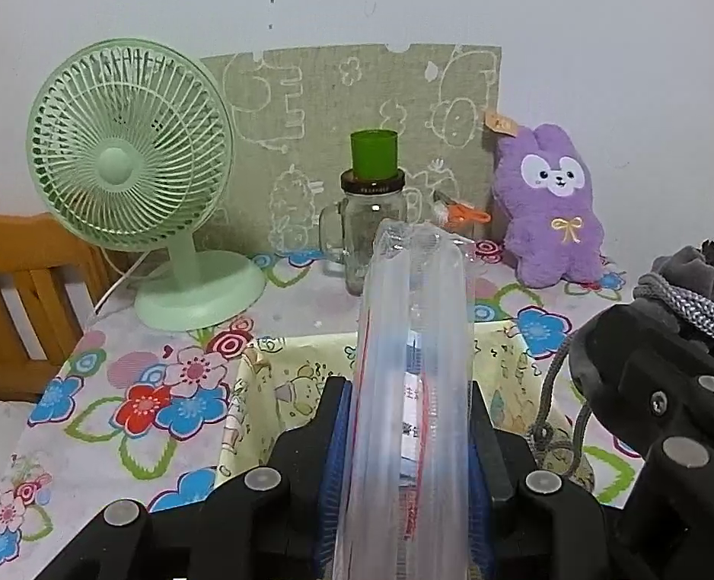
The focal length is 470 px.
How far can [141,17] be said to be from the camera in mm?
497

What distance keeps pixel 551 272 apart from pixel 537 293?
3.1cm

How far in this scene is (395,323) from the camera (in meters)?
0.12

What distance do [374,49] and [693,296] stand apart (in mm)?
552

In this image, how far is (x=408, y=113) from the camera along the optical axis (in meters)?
0.59

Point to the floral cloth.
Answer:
(126, 393)

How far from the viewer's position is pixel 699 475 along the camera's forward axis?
0.148ft

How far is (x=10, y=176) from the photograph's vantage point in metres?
0.58

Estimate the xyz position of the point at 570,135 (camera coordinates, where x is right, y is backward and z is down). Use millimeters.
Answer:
(308, -605, -225)

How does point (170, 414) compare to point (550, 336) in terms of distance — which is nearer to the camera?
point (170, 414)

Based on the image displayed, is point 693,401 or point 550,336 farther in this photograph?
point 550,336

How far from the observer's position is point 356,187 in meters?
0.49

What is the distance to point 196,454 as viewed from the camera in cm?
35.8

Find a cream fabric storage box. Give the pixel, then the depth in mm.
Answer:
[271,409], 332 mm

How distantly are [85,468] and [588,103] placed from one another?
29.63 inches

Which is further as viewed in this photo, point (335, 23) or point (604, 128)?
point (604, 128)

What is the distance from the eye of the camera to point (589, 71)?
0.56 metres

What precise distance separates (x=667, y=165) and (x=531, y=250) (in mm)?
347

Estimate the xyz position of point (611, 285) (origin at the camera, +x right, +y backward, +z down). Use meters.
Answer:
(0.326, -0.540, -0.003)
